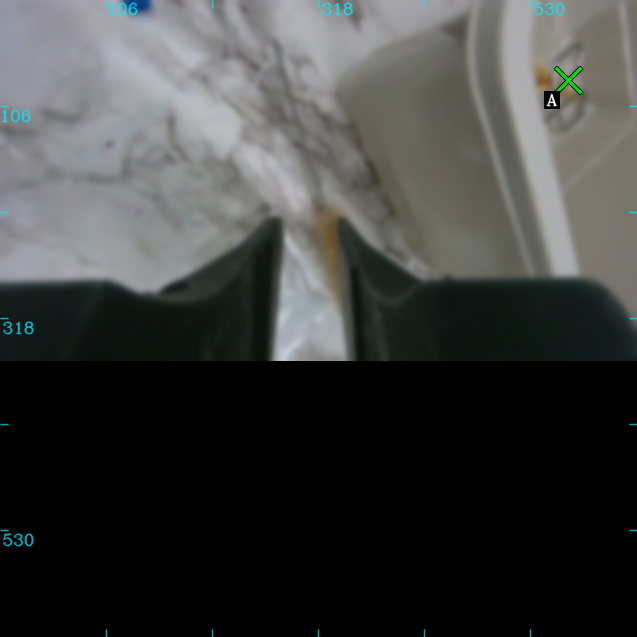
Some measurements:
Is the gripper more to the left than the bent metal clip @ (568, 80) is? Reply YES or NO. YES
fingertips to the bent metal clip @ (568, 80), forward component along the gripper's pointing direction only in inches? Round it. The bent metal clip @ (568, 80) is 7in ahead.
